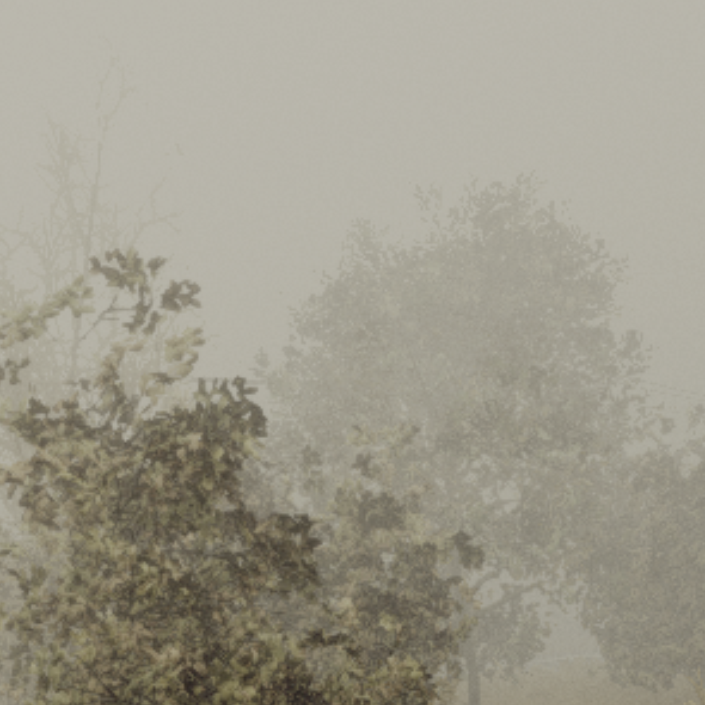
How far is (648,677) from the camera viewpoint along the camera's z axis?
1893 centimetres

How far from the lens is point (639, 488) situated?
19240mm

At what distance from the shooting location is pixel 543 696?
21.9m

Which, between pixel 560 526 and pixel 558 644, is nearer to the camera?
pixel 560 526

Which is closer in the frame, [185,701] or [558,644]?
[185,701]

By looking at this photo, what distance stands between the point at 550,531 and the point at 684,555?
3.23m

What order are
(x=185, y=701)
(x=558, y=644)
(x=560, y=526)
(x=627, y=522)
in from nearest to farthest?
(x=185, y=701) → (x=560, y=526) → (x=627, y=522) → (x=558, y=644)

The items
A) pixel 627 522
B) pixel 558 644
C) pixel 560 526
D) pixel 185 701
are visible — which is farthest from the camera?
pixel 558 644

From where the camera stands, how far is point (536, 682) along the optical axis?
27336mm

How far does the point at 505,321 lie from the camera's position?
69.6 feet

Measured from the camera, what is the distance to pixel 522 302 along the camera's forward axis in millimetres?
20287

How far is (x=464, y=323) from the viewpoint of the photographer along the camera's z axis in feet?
68.2

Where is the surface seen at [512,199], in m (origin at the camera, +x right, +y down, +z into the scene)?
(4.33, -4.09, 20.90)

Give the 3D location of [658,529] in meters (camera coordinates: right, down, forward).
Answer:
(7.76, 4.54, 19.44)

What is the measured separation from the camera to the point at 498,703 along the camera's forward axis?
67.6ft

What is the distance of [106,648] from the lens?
23.4 feet

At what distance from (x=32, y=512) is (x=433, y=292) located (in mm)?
13773

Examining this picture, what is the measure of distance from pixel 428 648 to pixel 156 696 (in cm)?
525

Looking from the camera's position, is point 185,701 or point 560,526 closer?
point 185,701

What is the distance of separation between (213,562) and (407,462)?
1047 centimetres

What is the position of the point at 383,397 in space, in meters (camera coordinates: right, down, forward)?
(0.77, 1.18, 19.01)

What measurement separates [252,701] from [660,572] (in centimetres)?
1510

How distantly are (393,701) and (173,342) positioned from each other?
381 centimetres
